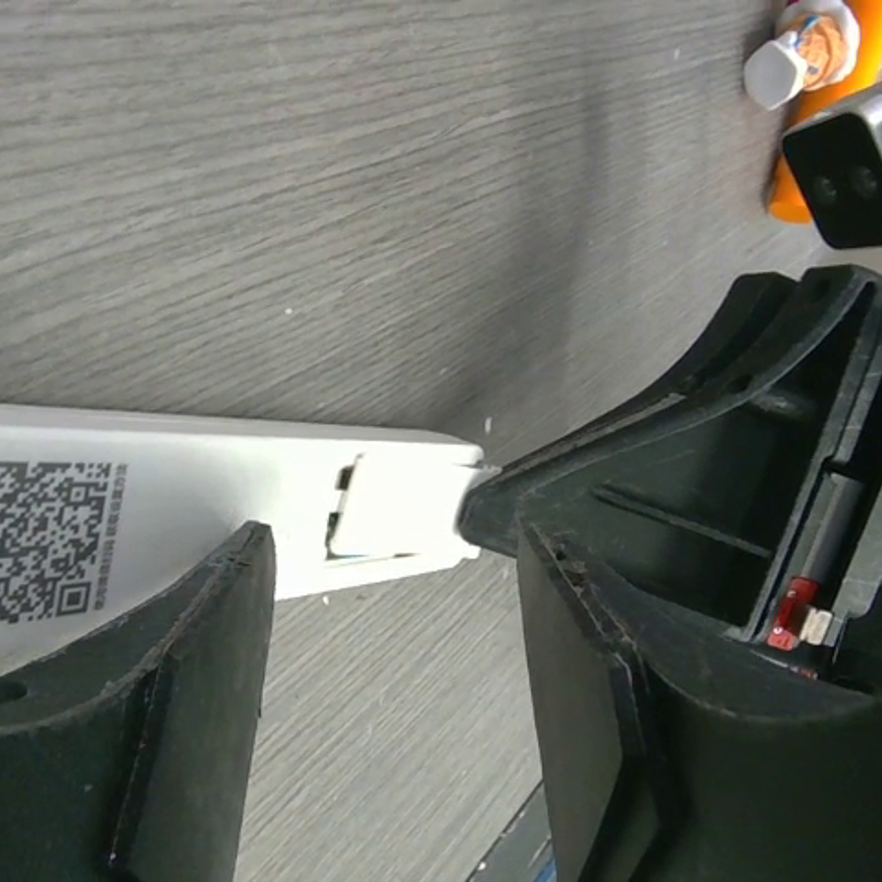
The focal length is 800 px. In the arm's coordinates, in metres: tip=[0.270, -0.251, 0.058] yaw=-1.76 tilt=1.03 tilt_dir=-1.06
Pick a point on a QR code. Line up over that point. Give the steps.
QR code: at (26, 513)
Where the gripper would land: (302, 507)
Offset right in the picture ≈ -0.056 m
Offset up in the picture ≈ 0.016 m
Picture right, in the arm's axes = (cos(yaw), sin(yaw)) = (cos(-1.76), sin(-1.76)) = (-0.188, -0.982)
Picture up, in the arm's axes = (-sin(yaw), cos(yaw)) = (0.982, -0.188)
Move = offset right × picture right + offset up × picture up = -0.056 × (-0.188, -0.982) + 0.016 × (0.982, -0.188) = (0.026, 0.052) m
Target = tip + move = (0.270, -0.251) + (0.026, 0.052) = (0.296, -0.199) m
Length of the move = √(0.026² + 0.052²) = 0.058 m
Lined up before the move (within 0.02 m)? 0.058 ≥ 0.02, so no
